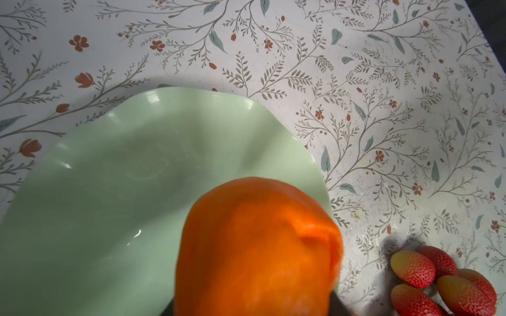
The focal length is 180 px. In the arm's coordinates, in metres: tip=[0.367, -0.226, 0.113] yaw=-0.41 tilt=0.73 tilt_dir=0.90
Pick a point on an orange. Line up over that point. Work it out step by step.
Orange: at (257, 246)
Going straight down, the gripper lands at: (230, 231)
Gap right in the image ≈ -0.008 m, after correcting for the viewing angle (in raw pixels, the point is right of the landing spot)
Gap up in the image ≈ 0.016 m, after correcting for the viewing angle (in raw pixels, the point is below the landing spot)
Image right, in the arm's axes = (cos(yaw), sin(yaw)) = (cos(-0.41), sin(-0.41)) = (0.917, -0.399)
Image up, in the arm's axes = (-sin(yaw), cos(yaw)) = (0.399, 0.917)
Move = gap right * image right + gap up * image up = -0.008 * (0.917, -0.399) + 0.016 * (0.399, 0.917) = (-0.001, 0.018) m
Target = tip + move = (0.367, -0.226) + (-0.001, 0.018) = (0.366, -0.208) m
Distance to move = sqrt((-0.001)^2 + 0.018^2) = 0.018 m
Lined up before the move (within 0.02 m)? 0.018 < 0.02, so yes
